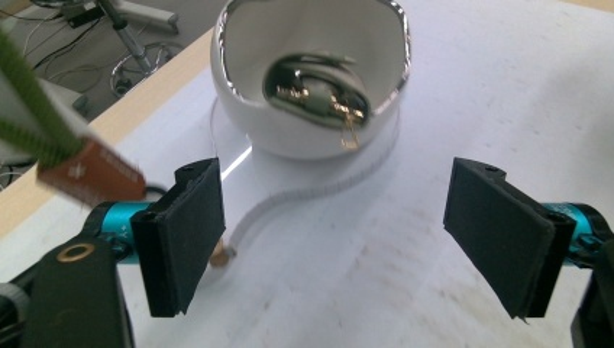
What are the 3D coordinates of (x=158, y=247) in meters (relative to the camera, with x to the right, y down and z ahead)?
(-0.033, 0.016, 0.070)

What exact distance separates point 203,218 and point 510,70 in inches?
12.82

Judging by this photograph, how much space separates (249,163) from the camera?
247 millimetres

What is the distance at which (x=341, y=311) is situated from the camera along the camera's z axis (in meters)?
0.197

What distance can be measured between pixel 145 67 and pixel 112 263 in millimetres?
1328

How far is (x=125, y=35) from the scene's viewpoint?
1038 mm

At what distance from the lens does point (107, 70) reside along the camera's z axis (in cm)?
135.5

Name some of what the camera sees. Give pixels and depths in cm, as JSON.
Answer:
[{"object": "orange tag", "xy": [87, 174], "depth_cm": 11.0}, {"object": "bowl", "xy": [246, 65], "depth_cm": 22.8}]

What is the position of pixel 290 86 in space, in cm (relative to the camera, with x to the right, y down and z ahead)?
(-0.9, -4.9, 17.5)

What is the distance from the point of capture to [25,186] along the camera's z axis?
28.0cm

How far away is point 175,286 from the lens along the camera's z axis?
2.92 inches

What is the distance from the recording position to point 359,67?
250 millimetres

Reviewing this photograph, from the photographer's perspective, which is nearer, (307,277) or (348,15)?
(307,277)

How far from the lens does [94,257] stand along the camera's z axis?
0.062 metres

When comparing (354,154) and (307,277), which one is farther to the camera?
(354,154)

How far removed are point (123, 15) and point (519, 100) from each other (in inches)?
65.42

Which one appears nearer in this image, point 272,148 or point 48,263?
point 48,263

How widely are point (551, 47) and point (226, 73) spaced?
32.0 centimetres
